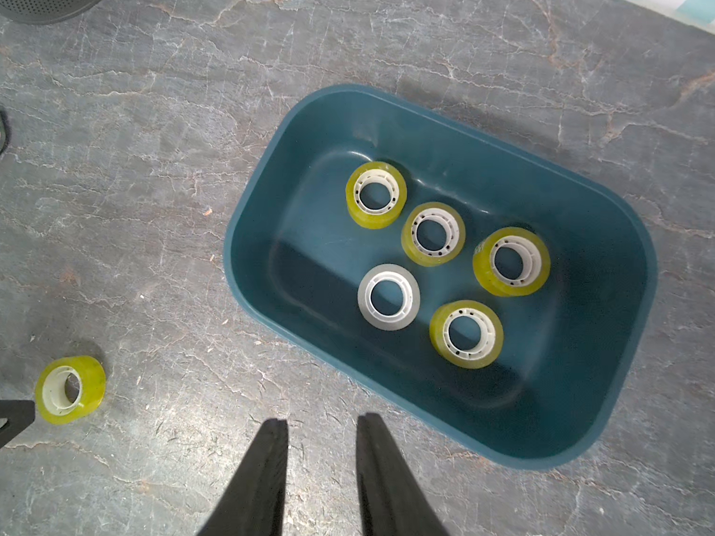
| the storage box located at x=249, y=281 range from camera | 222 mm |
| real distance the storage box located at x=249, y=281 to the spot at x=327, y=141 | 126 mm |
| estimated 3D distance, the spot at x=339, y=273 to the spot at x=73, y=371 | 232 mm |
